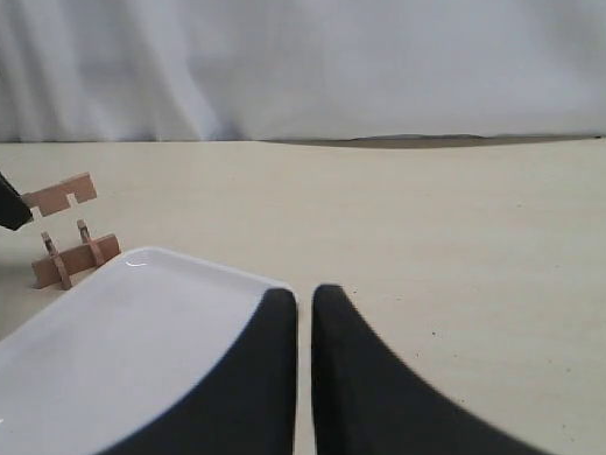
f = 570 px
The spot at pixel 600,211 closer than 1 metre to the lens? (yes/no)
yes

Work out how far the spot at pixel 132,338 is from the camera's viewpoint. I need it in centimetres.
41.7 centimetres or so.

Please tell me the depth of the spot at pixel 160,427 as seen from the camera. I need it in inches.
It's roughly 2.6 inches from the lens.

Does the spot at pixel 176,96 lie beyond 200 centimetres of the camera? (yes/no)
no

